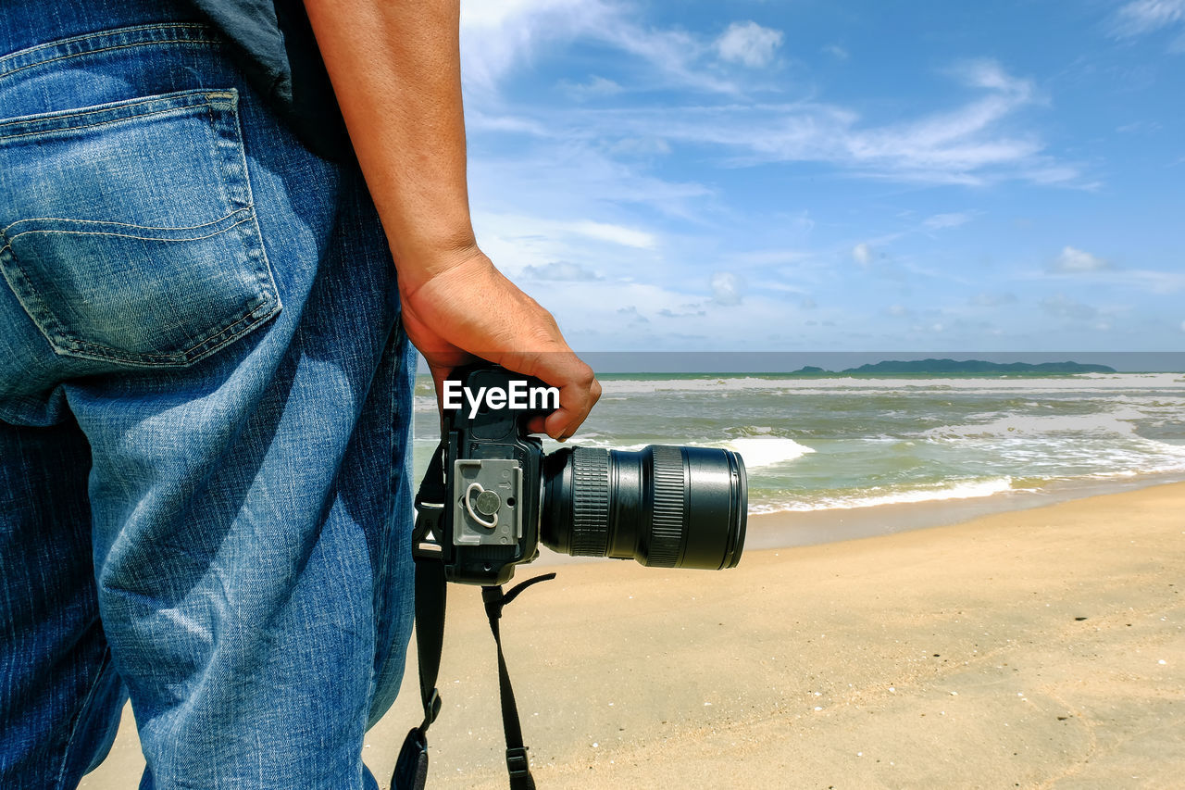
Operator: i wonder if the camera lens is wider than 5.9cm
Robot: yes
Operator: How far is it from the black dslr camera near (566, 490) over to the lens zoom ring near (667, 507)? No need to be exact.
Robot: 7cm
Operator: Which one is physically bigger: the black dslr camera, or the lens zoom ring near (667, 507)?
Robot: Larger one: the black dslr camera.
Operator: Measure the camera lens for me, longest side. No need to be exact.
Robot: It measures roughly 13cm.
